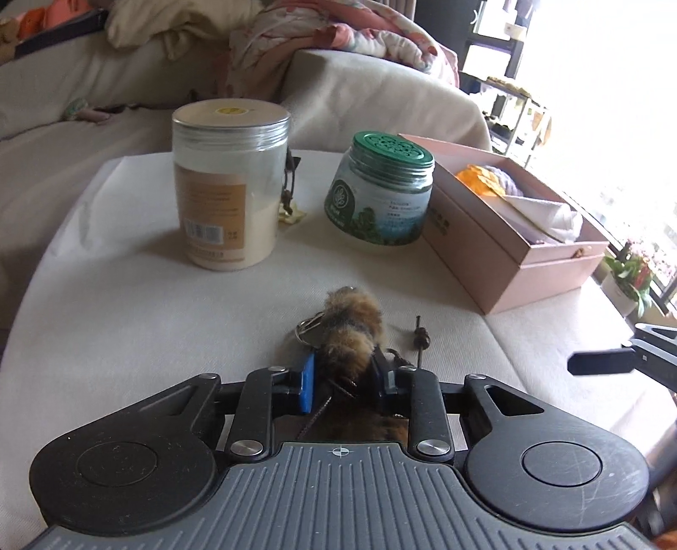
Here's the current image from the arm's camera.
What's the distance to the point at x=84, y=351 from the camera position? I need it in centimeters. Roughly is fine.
14 cm from the camera.
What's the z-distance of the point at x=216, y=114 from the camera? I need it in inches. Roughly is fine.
Close to 6 in.
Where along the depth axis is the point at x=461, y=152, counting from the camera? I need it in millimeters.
I'd say 356 mm.
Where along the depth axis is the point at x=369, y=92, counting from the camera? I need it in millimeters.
It's roughly 345 mm from the lens.
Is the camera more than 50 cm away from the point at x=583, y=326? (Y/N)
N
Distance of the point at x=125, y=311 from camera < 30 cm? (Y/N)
Y
